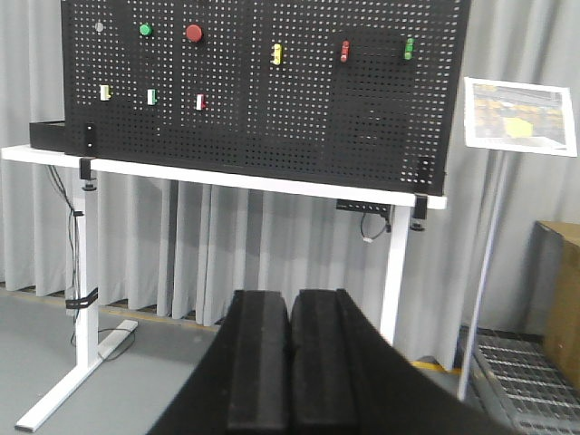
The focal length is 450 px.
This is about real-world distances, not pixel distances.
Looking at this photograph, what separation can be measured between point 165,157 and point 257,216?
2.440 ft

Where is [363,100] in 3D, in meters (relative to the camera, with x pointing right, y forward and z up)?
(0.178, 1.080, 0.250)

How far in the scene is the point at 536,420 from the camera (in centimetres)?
132.2

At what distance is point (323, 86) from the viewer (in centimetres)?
108.7

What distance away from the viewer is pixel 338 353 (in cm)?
9.1

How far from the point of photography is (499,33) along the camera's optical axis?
162.5 centimetres

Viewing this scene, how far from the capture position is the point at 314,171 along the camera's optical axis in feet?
3.727

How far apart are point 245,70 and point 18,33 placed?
1.357 meters

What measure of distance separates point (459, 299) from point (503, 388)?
1.294 ft

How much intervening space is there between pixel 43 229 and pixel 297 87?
155.1 centimetres

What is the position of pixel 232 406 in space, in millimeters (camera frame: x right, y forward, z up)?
(-9, 74, -33)

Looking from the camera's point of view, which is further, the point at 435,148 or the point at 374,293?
the point at 374,293

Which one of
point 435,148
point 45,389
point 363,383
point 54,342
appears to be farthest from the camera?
point 54,342

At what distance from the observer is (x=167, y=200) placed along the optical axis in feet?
6.297

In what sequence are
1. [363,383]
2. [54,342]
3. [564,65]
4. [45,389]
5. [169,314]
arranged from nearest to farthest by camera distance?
1. [363,383]
2. [45,389]
3. [564,65]
4. [54,342]
5. [169,314]

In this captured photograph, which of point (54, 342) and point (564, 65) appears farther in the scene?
point (54, 342)

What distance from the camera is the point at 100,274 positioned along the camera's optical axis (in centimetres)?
205.9

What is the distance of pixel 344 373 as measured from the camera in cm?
8.5

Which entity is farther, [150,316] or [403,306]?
[150,316]

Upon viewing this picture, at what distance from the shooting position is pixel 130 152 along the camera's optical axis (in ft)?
3.929

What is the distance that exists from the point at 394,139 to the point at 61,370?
1.432m

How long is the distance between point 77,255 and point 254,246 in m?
0.683

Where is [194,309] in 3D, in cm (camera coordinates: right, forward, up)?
(-43.9, 208.1, -48.8)
